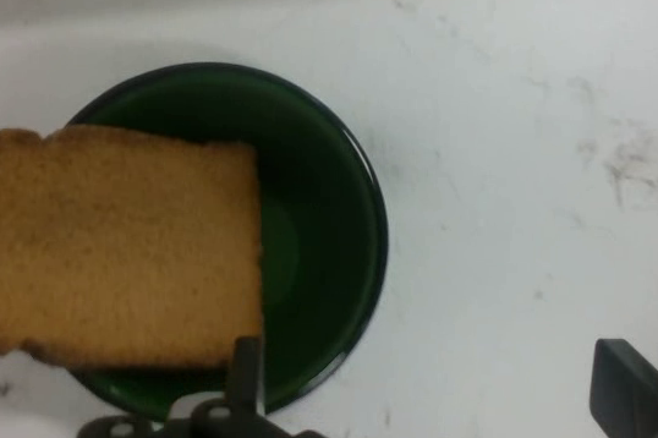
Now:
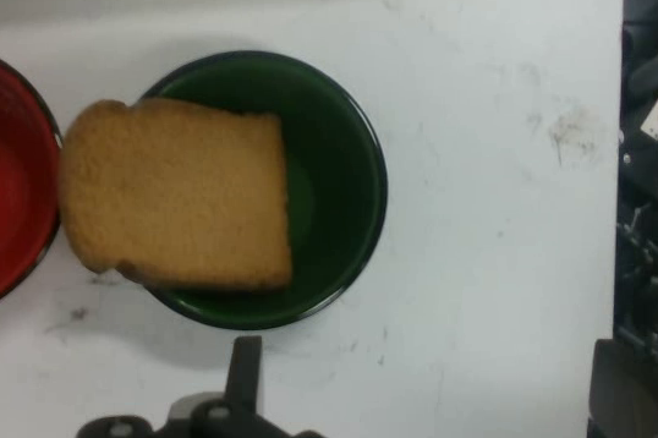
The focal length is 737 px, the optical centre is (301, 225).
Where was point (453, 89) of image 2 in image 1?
[480, 110]
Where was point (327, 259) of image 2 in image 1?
[309, 332]
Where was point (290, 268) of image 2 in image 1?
[263, 340]
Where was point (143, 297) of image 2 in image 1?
hidden
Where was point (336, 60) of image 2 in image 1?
[332, 72]
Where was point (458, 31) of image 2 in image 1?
[487, 35]
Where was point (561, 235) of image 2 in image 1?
[620, 299]
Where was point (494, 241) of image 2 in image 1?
[532, 306]
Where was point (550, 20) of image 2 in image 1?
[608, 20]
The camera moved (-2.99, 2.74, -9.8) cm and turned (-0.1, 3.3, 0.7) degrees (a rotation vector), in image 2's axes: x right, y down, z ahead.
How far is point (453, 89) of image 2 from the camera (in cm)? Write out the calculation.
In image 1: (480, 110)
Lens distortion: small
Corrected for the turn = (480, 110) rotated by (0.1, -3.3, -0.7) degrees = (434, 108)
Parallax in x = 434 - 453 = -19 px
Pixels from centre = 434 - 301 = 133 px
Depth = (focal length × move right - pixels from centre × move ahead) / parallax = (737 × (-2.99) - 133 × (-9.8)) / (-19) = (-2203.63 - (-1303.4)) / (-19) = -900.23 / (-19) = 47.4 cm
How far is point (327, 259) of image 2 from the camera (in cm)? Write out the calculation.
In image 1: (309, 332)
Lens distortion: small
Corrected for the turn = (309, 332) rotated by (0.1, -3.3, -0.7) degrees = (268, 331)
Parallax in y = 331 - 259 = 72 px
Pixels from centre = 331 - 225 = 106 px
Depth = (focal length × move down - pixels from centre × move ahead) / parallax = (737 × 2.74 - 106 × (-9.8)) / 72 = (2019.38 - (-1038.8)) / 72 = 3058.18 / 72 = 42.5 cm
